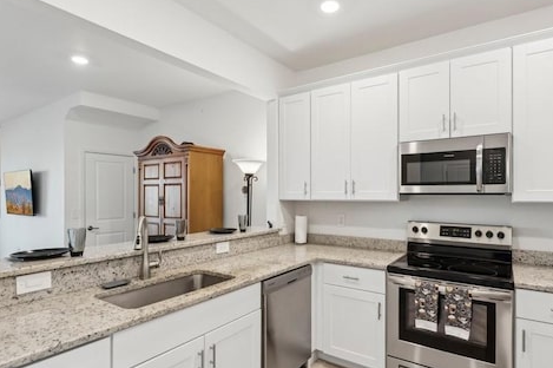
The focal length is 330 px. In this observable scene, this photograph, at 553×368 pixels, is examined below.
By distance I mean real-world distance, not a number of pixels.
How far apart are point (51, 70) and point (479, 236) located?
450 cm

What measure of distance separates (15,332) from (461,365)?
2.30 m

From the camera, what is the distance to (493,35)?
7.88ft

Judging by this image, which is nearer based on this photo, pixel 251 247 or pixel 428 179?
pixel 428 179

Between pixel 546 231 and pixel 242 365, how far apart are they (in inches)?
88.1

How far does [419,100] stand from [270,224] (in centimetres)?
173

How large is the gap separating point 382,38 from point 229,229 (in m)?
2.13

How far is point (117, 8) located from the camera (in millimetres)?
1960

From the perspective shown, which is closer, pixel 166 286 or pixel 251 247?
pixel 166 286

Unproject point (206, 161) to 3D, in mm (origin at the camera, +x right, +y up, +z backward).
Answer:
(-839, 275, -4086)

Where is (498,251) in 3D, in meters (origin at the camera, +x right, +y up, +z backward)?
(1.64, -0.50, -2.28)

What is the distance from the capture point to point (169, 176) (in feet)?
13.7

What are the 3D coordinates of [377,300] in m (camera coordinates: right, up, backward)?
(0.74, -0.84, -2.28)

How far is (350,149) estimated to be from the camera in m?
2.78

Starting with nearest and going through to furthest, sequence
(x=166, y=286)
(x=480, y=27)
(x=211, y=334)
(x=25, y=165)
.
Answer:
(x=211, y=334), (x=166, y=286), (x=480, y=27), (x=25, y=165)

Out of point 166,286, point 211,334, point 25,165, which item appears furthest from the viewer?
point 25,165

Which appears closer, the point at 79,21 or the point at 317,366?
the point at 79,21

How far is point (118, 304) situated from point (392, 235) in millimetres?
2174

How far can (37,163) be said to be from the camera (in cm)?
541

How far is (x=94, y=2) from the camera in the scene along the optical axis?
6.08ft

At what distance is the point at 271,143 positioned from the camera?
329 cm

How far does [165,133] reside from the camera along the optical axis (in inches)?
208

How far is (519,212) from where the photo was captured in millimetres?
2259
